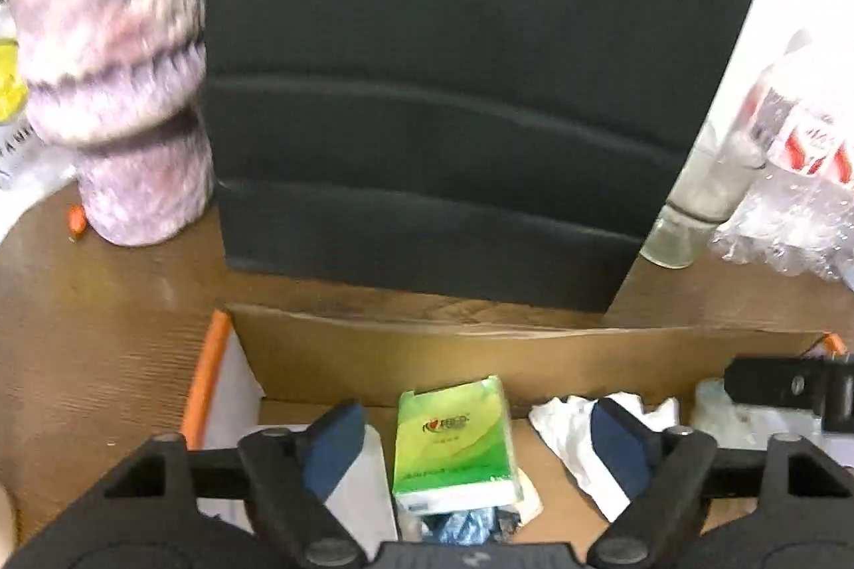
- So in this shot, is the green tissue pack right or left of the mottled purple vase?
a: right
b: left
- a
- Direction check: does moving the mottled purple vase to the cardboard box at (481, 355) mean going left or right in the image?
a: right
b: left
- a
- To be placed on the green tissue pack, does the cardboard box at (481, 355) have to go down or up in the frame?
a: down
b: up
- a
- Is the green tissue pack more than 7 centimetres wide?
a: Yes
b: No
- b
- Does the cardboard box at (481, 355) need to move down or up in the image so that it reaches the mottled purple vase?
a: down
b: up
- b
